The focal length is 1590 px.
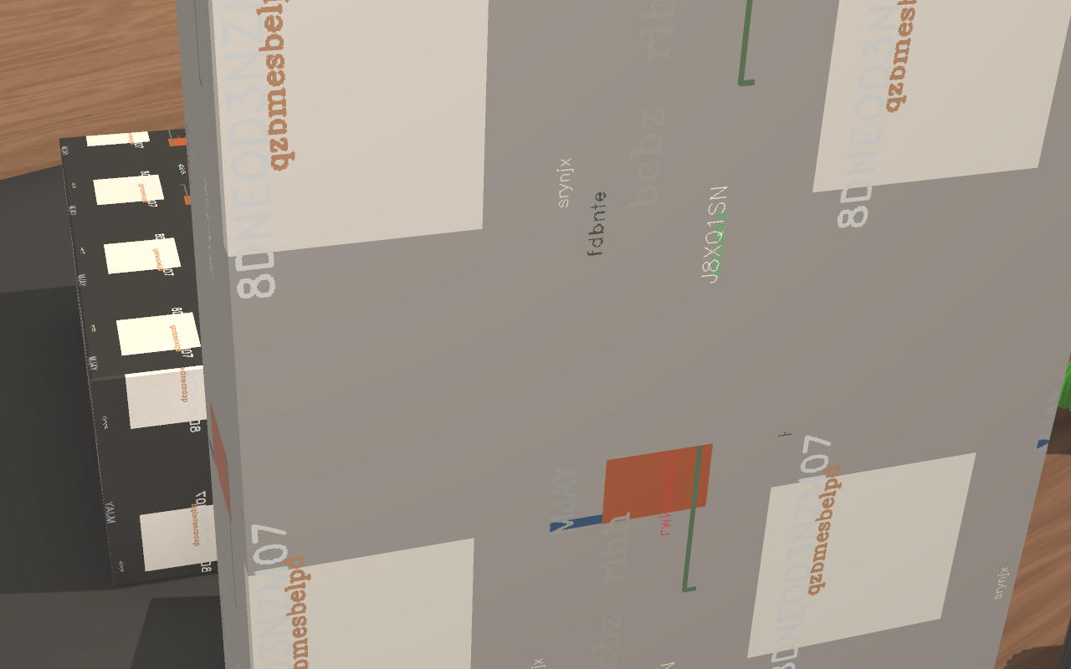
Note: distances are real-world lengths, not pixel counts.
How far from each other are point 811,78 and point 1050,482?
1.226 ft

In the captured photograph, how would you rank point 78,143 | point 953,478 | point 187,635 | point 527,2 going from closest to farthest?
point 527,2 → point 953,478 → point 187,635 → point 78,143

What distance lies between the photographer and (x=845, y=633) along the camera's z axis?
1.283ft

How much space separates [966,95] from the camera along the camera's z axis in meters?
0.323

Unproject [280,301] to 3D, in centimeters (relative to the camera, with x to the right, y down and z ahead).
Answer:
(-4.7, -0.6, 29.5)

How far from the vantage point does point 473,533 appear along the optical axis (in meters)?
0.337

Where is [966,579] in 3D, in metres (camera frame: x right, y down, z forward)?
(0.108, 0.061, 0.396)

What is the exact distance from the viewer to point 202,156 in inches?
12.05

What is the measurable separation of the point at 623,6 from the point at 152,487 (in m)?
0.310

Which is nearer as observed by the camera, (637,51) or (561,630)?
(637,51)

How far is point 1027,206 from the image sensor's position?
343mm

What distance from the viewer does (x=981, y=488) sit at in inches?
15.01

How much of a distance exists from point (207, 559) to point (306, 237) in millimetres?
295

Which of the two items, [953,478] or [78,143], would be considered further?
[78,143]

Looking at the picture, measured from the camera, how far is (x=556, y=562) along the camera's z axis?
1.145ft

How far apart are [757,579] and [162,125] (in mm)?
609

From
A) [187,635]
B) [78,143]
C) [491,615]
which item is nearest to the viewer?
[491,615]

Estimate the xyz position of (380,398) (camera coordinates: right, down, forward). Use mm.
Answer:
(-31, 13, 313)

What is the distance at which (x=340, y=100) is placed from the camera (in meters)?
0.280

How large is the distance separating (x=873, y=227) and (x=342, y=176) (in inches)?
4.53

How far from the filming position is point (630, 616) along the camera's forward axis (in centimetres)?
36.4

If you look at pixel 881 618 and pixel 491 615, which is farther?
pixel 881 618

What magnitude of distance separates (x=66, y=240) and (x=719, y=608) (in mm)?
506
